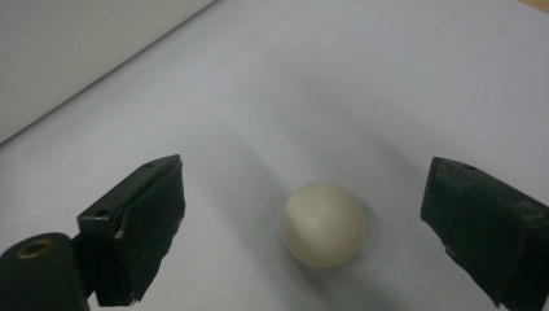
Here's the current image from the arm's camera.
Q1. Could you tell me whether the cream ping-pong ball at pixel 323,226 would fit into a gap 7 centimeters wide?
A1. yes

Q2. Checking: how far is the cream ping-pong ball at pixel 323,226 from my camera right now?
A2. In this image, the depth of the cream ping-pong ball at pixel 323,226 is roughly 11.9 centimeters.

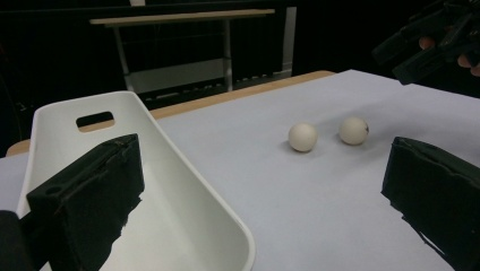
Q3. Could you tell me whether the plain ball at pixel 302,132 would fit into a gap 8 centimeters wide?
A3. yes

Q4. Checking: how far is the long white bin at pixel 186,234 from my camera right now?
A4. In this image, the depth of the long white bin at pixel 186,234 is roughly 22.4 centimeters.

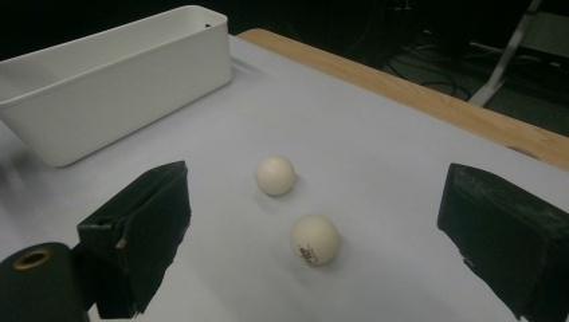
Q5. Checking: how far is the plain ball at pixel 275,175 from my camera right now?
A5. In this image, the depth of the plain ball at pixel 275,175 is roughly 27.2 centimeters.

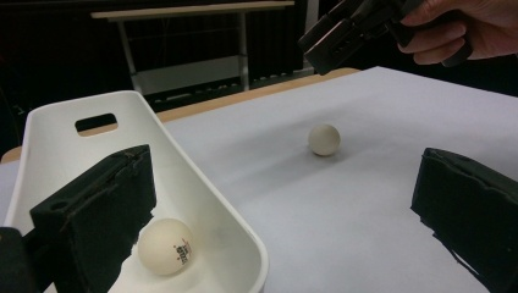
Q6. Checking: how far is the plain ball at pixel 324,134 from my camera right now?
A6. In this image, the depth of the plain ball at pixel 324,134 is roughly 32.4 centimeters.

